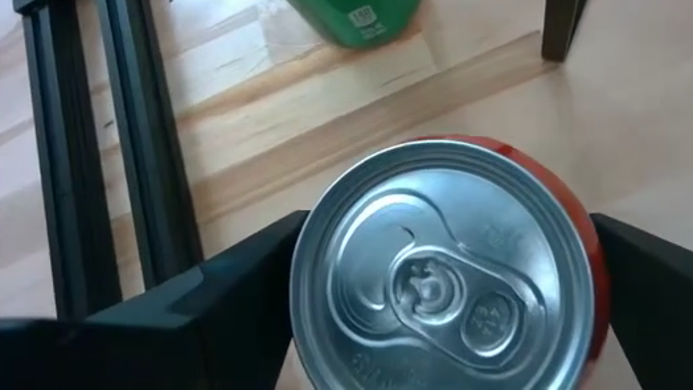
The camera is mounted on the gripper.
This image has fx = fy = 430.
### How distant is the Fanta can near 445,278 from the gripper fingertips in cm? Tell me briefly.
approx 3.1cm

